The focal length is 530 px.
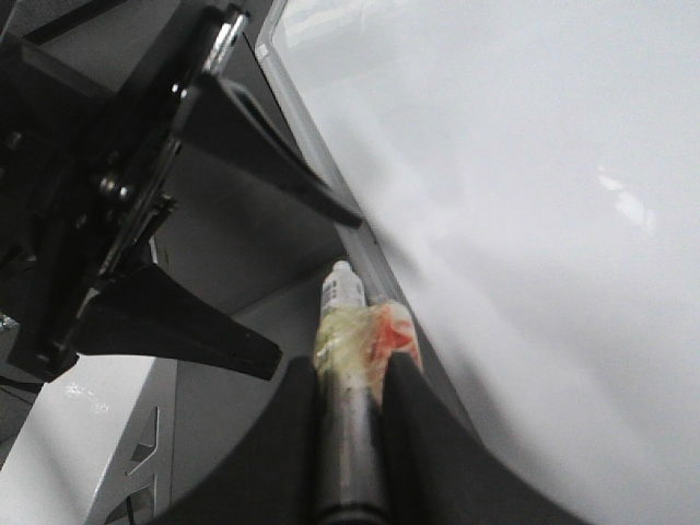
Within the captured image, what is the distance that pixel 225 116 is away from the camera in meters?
0.172

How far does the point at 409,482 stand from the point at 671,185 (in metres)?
0.133

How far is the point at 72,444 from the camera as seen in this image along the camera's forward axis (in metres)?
0.440

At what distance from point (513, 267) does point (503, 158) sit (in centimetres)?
4.5

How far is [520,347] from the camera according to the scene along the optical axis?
0.198m

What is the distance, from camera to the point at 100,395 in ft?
1.436

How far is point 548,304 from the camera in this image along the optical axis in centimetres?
19.1

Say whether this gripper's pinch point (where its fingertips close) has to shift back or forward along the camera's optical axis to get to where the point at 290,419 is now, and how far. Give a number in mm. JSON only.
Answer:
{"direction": "back", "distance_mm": 32}

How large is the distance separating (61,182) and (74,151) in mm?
11

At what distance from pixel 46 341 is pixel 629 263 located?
19.8cm

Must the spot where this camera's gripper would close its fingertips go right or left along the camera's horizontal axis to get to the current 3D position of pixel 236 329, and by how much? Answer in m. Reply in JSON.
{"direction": "left", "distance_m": 0.044}

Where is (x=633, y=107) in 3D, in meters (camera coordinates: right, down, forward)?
(0.091, -0.047, 0.175)

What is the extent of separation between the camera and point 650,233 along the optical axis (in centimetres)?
16.6

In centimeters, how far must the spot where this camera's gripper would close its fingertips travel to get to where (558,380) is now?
9.7

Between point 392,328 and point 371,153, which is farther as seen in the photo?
point 371,153

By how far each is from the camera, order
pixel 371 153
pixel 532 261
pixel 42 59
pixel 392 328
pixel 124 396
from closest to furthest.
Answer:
pixel 392 328 → pixel 42 59 → pixel 532 261 → pixel 371 153 → pixel 124 396

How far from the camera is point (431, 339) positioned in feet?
0.766

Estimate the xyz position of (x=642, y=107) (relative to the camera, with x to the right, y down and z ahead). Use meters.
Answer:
(0.092, -0.046, 0.173)

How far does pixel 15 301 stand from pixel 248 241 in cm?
109.4

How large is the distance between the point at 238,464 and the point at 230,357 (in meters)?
0.123

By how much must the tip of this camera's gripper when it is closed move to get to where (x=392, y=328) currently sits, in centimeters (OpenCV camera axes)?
(0.8, -1.3, 1.0)

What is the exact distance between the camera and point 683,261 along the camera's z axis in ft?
0.517

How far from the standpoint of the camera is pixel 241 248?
1292 mm

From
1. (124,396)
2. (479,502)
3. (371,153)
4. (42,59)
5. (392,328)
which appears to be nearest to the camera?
(479,502)

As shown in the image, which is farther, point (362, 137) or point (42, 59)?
point (362, 137)

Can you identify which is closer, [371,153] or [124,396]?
[371,153]

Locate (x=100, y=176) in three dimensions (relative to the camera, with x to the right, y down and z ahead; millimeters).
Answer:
(-85, -25, 179)
